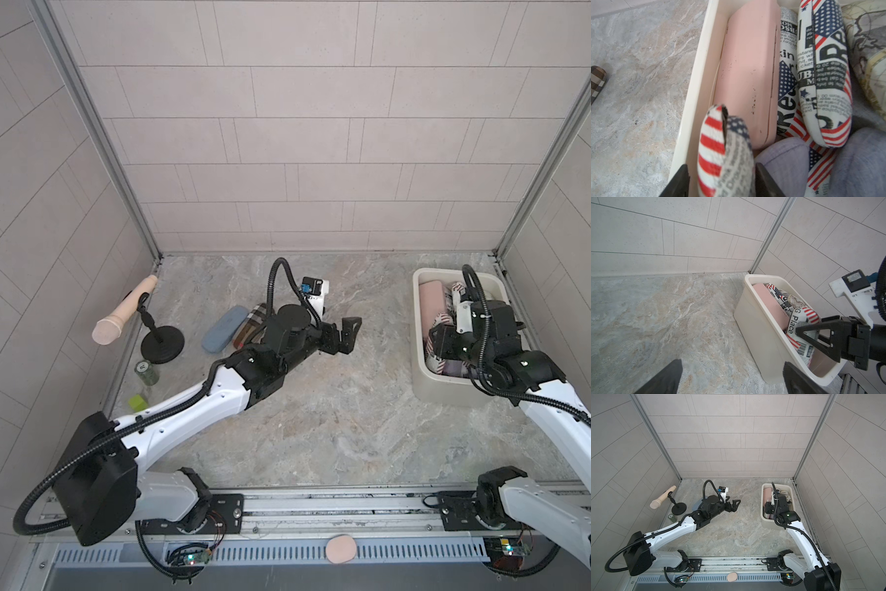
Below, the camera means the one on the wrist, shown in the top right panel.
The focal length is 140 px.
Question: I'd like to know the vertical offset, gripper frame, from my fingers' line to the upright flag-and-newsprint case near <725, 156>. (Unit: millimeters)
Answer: up by 29 millimetres

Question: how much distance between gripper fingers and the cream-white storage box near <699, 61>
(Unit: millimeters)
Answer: 99 millimetres

